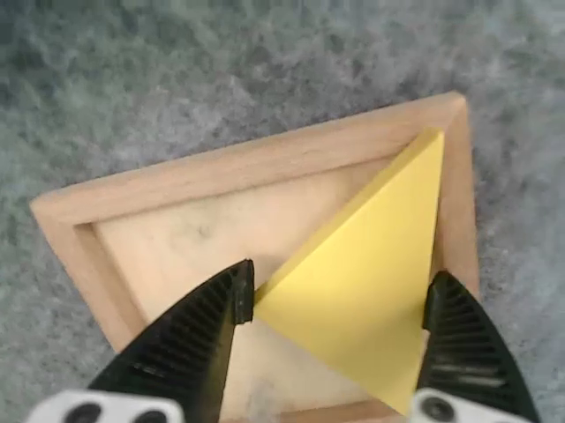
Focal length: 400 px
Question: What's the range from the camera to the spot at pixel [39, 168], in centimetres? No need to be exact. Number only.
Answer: 12

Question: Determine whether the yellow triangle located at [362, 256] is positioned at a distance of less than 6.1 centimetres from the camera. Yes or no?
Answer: no

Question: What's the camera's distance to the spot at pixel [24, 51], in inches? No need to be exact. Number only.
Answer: 4

